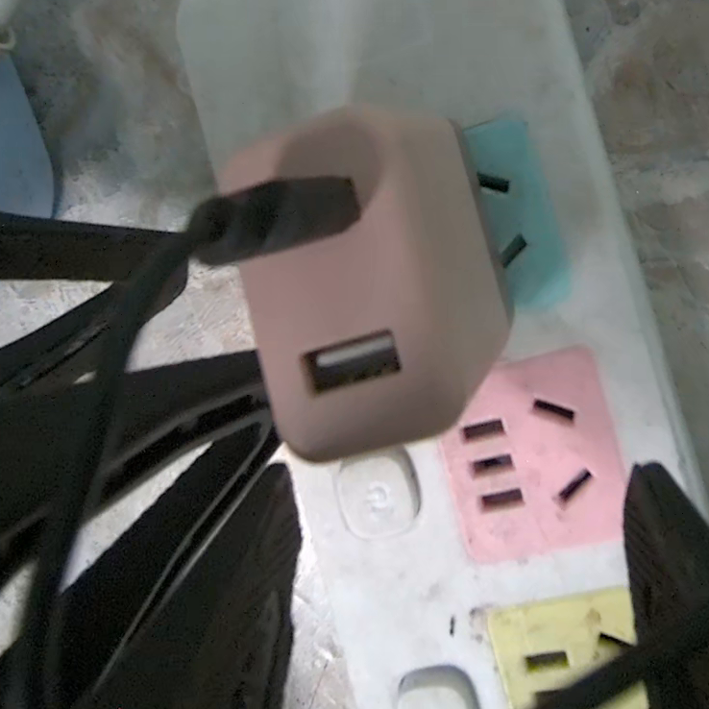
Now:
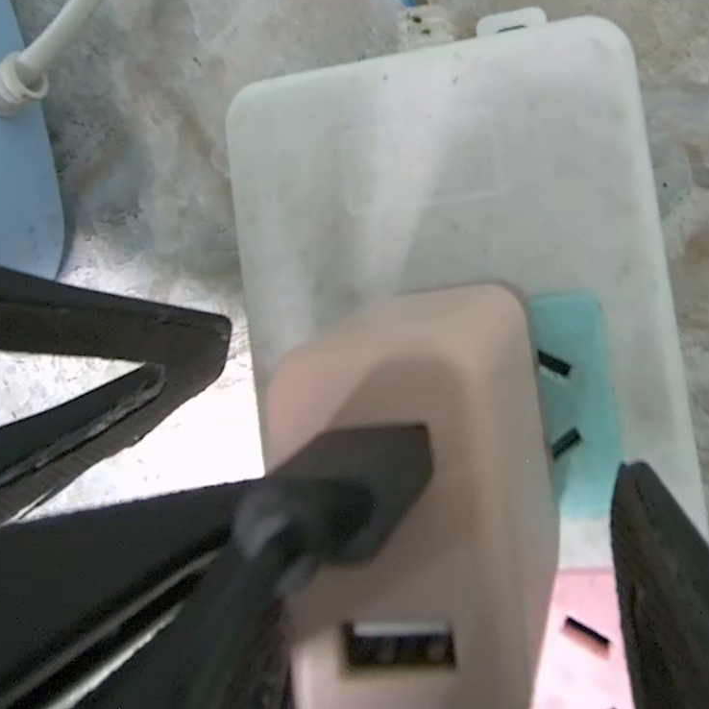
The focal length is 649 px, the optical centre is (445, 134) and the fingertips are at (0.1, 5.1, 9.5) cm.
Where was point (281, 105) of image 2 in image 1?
[222, 1]
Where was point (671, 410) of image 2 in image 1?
[601, 204]
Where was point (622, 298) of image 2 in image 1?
[544, 113]
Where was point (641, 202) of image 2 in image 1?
[551, 25]
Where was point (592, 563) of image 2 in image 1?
[549, 348]
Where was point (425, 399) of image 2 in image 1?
[346, 157]
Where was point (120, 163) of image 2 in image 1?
[94, 104]
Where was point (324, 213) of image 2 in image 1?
[274, 91]
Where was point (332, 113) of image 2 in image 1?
[269, 0]
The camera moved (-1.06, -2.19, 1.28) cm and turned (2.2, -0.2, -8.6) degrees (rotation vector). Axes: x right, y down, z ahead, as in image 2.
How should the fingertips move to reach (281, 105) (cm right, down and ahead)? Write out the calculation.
Match in image 1: (222, 1)
Lens distortion: small
Without the rotation = (222, 1) rotated by (-2.2, 0.2, 8.6) degrees = (247, -4)
Disparity in y = -4 - 105 = -109 px
Pixels from centre = -4 - 134 = -138 px
Depth = (focal length * move down - pixels from centre * move ahead) / disparity = (649 * (-2.19) - (-138) * 1.28) / (-109) = (-1421.31 - (-176.64)) / (-109) = -1244.67 / (-109) = 11.4 cm
Right of the camera = (x - centre x) * depth / focal length = (281 - 445) * 11.4 / 649 = -2.9 cm
Down from the camera = (y - centre y) * depth / focal length = (105 - 134) * 11.4 / 649 = -0.5 cm
Offset = (right, down, depth) - fingertips = (-2.9, -0.5, 11.4) - (0.1, 5.1, 9.5) = (-3.0, -5.6, 1.9) cm
If I closed now, would that point be between the fingertips? no
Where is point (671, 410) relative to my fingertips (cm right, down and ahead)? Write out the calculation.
Match in image 1: (601, 204)
Lens distortion: small
Without the rotation = (601, 204) rotated by (-2.2, 0.2, 8.6) degrees = (590, 252)
Disparity in y = 252 - 410 = -158 px
Pixels from centre = 252 - 134 = 118 px
Depth = (focal length * move down - pixels from centre * move ahead) / disparity = (649 * (-2.19) - 118 * 1.28) / (-158) = (-1421.31 - 151.04) / (-158) = -1572.35 / (-158) = 10.0 cm
Right of the camera ~ 3.5 cm
Down from the camera ~ 3.9 cm
Offset = (right, down, depth) - fingertips = (3.5, 3.9, 10.0) - (0.1, 5.1, 9.5) = (3.4, -1.2, 0.5) cm
If I closed now, would that point be between the fingertips? maybe
